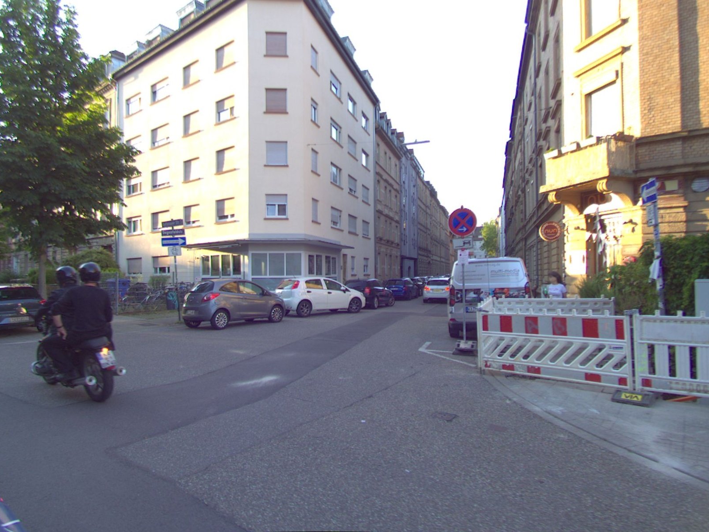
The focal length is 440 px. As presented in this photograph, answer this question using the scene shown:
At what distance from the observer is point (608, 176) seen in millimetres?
12611

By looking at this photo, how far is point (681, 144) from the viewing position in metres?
12.3

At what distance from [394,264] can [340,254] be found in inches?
704

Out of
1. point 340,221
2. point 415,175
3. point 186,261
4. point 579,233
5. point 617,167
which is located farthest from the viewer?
point 415,175

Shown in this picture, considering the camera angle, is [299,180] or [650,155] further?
[299,180]

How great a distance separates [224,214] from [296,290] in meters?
10.1

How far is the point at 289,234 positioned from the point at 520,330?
58.3ft

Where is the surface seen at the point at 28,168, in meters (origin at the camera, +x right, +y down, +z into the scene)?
(-9.54, -2.76, 12.31)

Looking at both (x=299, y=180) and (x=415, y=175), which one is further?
(x=415, y=175)

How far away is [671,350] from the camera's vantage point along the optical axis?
5539 millimetres

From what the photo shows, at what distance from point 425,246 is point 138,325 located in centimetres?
6742

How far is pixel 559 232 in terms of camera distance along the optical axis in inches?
613

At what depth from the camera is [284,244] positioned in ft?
76.0

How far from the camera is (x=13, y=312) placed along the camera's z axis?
11697mm

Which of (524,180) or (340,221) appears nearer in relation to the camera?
(340,221)

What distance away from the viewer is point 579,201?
14.7 m

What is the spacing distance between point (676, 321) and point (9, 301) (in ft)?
48.7

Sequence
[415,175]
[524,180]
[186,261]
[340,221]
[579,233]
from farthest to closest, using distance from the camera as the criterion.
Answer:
[415,175] → [524,180] → [340,221] → [186,261] → [579,233]

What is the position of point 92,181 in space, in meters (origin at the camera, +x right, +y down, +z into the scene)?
(-9.23, -2.88, 15.00)

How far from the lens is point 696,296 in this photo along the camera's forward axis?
21.2ft

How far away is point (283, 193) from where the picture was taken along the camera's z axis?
2335 cm

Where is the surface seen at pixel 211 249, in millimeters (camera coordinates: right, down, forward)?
(-7879, -879, 23773)

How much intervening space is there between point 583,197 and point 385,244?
28.4 metres
